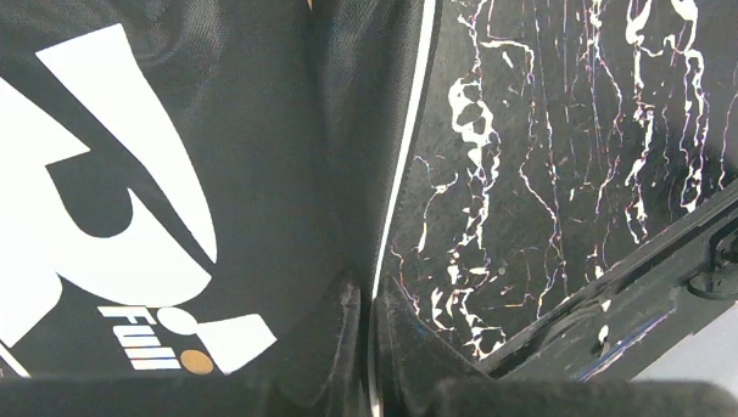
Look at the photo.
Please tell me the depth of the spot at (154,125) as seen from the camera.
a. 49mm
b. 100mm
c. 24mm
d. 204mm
d
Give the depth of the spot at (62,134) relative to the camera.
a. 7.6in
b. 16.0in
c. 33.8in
a
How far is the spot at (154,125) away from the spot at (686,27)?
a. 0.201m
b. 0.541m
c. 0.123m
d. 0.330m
d
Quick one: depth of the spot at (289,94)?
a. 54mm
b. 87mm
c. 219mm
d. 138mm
c
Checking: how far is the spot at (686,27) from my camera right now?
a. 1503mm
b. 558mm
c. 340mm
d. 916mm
c
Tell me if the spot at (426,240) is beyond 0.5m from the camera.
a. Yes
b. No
b
